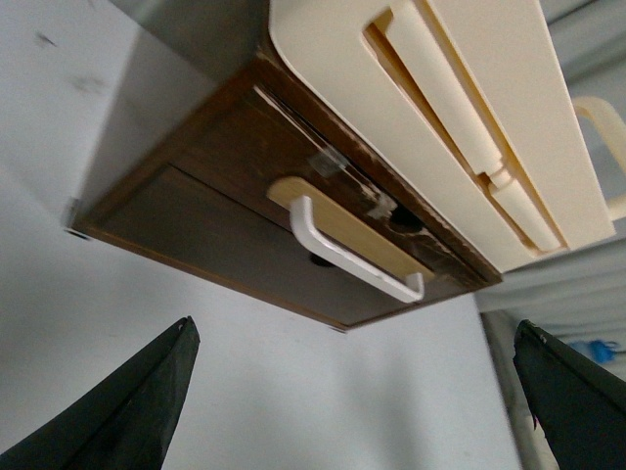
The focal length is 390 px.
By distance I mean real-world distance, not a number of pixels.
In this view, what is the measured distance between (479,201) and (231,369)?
25.1 centimetres

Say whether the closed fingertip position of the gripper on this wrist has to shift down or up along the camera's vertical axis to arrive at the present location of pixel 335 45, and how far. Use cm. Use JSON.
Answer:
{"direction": "up", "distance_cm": 10.9}

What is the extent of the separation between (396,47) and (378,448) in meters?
0.449

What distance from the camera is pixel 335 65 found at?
0.183 m

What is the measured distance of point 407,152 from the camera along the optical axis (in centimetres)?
23.3

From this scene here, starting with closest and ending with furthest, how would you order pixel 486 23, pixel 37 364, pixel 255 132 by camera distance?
pixel 486 23, pixel 255 132, pixel 37 364

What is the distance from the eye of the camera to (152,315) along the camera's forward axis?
31.3cm

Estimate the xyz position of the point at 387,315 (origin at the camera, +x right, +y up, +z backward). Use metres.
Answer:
(0.090, -0.090, -0.469)

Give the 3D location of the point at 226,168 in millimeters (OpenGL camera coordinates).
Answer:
(-52, 43, -234)

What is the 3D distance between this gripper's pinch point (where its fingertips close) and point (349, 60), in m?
0.132

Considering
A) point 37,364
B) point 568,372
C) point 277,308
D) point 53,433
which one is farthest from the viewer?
point 277,308

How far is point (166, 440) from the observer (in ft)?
0.277

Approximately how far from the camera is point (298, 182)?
9.60 inches

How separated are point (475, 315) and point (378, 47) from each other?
90.0 centimetres

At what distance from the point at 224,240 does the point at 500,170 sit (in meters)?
0.204

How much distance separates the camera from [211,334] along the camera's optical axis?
0.349 m

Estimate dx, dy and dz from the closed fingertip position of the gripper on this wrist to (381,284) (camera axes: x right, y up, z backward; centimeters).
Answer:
(4.6, -1.3, -21.0)

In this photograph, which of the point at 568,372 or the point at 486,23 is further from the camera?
the point at 486,23

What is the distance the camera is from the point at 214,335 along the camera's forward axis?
13.84 inches

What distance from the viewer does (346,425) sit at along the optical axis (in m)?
0.441

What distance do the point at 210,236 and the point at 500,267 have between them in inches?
10.61

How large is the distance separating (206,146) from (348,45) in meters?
0.093

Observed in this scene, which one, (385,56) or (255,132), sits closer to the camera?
(385,56)

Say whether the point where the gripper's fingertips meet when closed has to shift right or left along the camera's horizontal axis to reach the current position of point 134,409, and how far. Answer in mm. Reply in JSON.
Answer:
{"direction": "left", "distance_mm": 40}

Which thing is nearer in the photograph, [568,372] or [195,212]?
[568,372]

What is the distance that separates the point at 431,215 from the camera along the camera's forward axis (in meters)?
0.286

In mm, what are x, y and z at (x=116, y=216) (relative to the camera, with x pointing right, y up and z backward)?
(-138, 17, -275)
